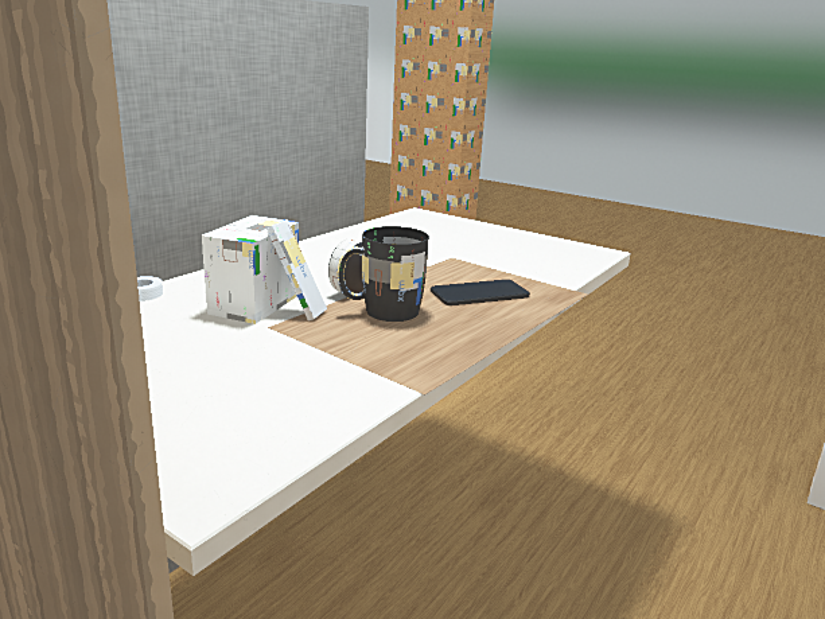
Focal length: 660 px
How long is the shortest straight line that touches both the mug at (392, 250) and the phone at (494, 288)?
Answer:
4.6 cm
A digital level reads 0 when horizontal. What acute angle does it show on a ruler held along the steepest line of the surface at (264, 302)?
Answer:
90°
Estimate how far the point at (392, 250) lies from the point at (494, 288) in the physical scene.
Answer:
24.3 cm
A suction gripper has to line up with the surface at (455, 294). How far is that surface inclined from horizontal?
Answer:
1°
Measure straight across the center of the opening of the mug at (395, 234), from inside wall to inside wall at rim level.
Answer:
9.3 cm
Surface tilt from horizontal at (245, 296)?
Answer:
90°
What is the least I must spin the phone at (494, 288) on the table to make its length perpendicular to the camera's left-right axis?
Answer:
68°
